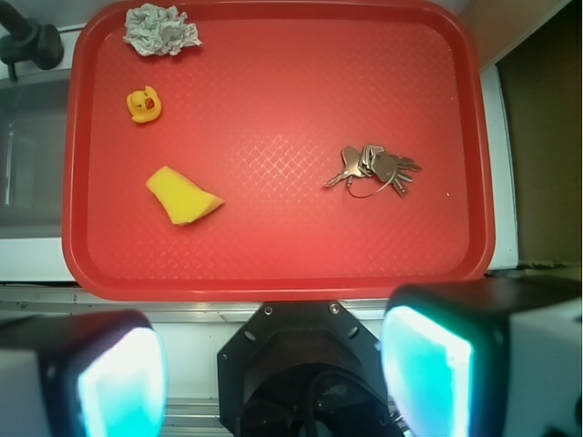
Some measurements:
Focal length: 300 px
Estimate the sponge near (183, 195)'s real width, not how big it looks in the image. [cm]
3.7 cm
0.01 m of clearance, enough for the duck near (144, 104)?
No
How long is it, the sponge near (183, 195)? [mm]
58 mm
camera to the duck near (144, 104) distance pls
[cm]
27.2 cm
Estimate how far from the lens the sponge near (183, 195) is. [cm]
26.2 cm
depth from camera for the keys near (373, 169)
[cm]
28.3 cm
